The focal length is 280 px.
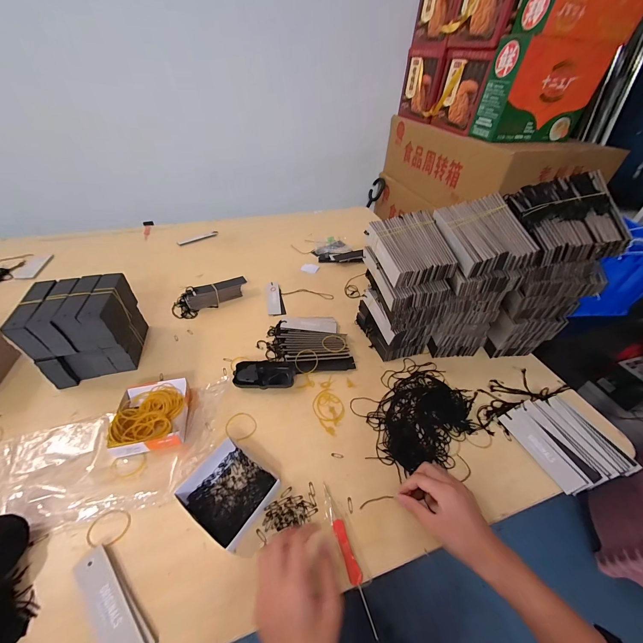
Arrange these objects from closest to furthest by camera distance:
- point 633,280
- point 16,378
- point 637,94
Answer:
1. point 16,378
2. point 633,280
3. point 637,94

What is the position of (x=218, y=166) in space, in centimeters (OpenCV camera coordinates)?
(-43.0, -64.6, 115.8)

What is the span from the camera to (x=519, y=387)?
0.54 metres

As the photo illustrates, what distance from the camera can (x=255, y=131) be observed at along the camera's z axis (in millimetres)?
1196

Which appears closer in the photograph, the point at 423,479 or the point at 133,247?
the point at 423,479

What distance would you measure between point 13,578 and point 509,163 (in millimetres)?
1336

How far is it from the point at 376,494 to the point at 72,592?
0.38 meters

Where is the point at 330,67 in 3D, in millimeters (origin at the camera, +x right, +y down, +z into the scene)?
(40, -1113, 1216)

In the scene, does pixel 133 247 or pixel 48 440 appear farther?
pixel 133 247

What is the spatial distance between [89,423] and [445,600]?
42.15 inches

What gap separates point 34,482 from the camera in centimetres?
38.9

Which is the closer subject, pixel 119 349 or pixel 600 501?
pixel 119 349

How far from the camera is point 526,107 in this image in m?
0.95

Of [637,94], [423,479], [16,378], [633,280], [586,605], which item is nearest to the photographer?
[423,479]

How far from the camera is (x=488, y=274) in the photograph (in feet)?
1.31

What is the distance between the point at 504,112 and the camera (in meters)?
0.91

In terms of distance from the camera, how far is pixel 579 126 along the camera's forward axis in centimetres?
111.8

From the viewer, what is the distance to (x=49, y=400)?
49.1cm

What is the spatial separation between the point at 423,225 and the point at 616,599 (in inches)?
51.19

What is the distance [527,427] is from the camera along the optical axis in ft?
1.49

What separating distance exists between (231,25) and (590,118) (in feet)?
4.70

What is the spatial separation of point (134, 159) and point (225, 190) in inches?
12.85

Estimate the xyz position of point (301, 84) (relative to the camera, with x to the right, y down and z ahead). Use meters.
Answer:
(-0.088, -1.029, 1.204)
